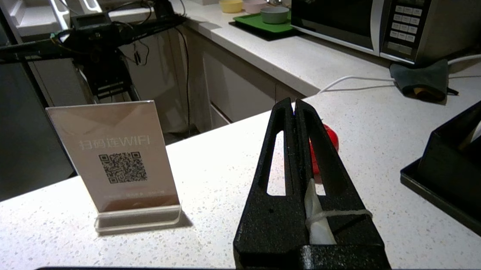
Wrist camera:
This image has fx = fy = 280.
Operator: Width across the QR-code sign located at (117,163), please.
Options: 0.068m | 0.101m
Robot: 0.101m
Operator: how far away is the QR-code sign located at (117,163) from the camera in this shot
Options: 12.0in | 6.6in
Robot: 12.0in
